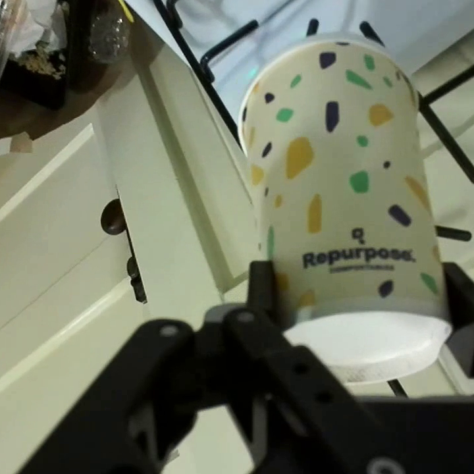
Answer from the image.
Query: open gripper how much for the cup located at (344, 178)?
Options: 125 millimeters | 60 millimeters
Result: 60 millimeters
